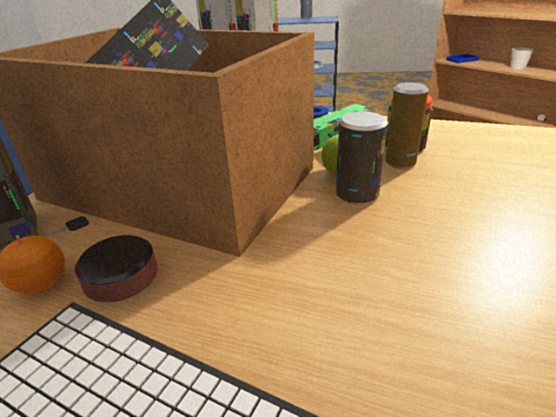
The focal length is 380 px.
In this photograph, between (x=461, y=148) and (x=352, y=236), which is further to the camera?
(x=461, y=148)

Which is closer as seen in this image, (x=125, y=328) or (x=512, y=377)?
(x=512, y=377)

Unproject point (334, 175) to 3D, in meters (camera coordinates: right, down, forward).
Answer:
(0.094, -0.055, 0.633)

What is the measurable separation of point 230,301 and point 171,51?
343 millimetres

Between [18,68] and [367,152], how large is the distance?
45.5cm

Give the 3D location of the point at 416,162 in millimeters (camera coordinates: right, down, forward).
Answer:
(240, -80, 664)

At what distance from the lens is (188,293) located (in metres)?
0.432

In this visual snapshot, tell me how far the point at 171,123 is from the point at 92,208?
236 mm

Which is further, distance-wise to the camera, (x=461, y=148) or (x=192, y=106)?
(x=461, y=148)

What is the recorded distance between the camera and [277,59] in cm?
46.8

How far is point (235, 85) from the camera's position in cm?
39.4

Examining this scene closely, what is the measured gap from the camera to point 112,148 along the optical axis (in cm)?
47.9

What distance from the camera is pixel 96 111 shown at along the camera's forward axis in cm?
45.7

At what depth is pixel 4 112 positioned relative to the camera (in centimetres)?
53.7

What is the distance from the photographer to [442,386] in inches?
12.84

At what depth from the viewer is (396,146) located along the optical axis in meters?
0.639

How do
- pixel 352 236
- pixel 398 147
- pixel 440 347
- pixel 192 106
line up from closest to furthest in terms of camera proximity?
1. pixel 440 347
2. pixel 192 106
3. pixel 352 236
4. pixel 398 147

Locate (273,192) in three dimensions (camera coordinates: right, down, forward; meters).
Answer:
(-0.007, -0.022, 0.536)

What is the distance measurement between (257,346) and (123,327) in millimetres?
133

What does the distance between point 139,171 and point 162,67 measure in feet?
0.474

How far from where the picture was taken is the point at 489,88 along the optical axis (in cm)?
202.3

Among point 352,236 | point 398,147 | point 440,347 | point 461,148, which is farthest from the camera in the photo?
point 461,148

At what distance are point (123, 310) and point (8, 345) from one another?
110 millimetres
